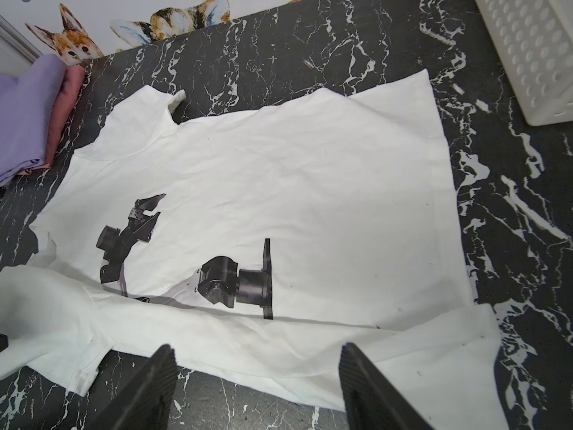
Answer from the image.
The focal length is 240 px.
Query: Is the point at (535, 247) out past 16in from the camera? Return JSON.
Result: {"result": false}
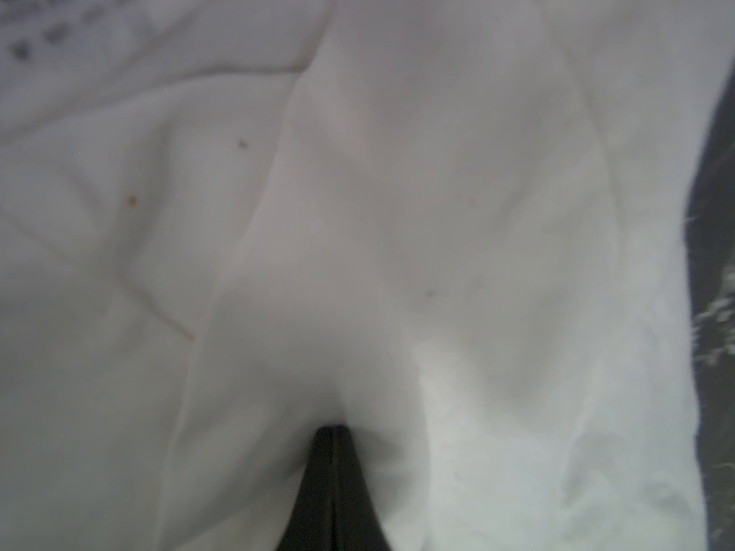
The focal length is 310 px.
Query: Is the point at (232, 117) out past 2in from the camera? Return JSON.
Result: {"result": true}
